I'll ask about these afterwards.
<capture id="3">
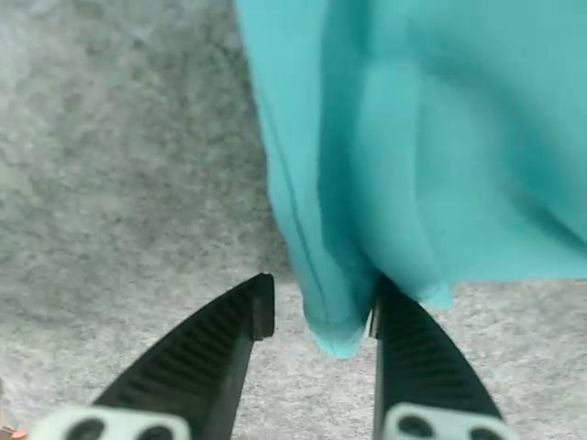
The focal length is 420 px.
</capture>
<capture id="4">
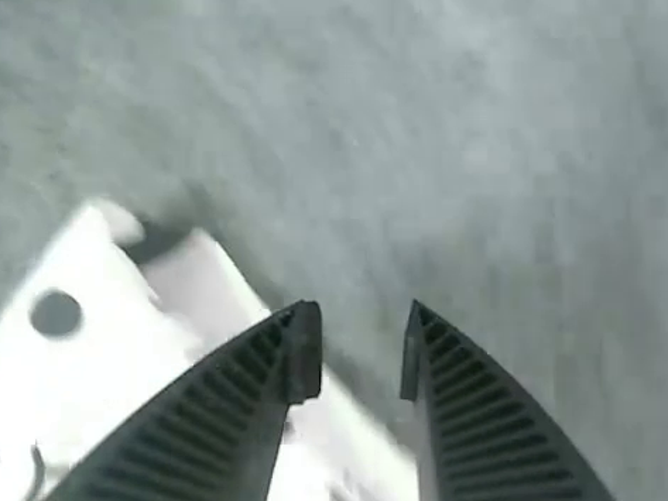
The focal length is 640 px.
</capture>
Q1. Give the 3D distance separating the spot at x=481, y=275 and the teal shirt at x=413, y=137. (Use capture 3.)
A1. I'd say 5.3 centimeters.

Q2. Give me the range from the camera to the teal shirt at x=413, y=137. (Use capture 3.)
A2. The teal shirt at x=413, y=137 sits about 10.0 centimeters away.

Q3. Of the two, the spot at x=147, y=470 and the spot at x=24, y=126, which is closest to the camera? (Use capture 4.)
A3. The spot at x=147, y=470 is nearer the lens.

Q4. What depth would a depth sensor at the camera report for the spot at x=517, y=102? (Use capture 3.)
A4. Around 9.3 centimeters.

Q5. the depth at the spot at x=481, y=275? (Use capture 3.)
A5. About 12.6 centimeters.

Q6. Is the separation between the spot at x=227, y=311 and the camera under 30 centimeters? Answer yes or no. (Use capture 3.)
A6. yes

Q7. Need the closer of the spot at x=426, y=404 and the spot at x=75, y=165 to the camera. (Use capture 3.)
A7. The spot at x=426, y=404 is the nearer one.

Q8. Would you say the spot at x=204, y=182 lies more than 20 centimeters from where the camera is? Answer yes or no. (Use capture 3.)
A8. no

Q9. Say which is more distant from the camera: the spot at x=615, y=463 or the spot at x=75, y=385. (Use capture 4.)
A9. I'd go with the spot at x=615, y=463.

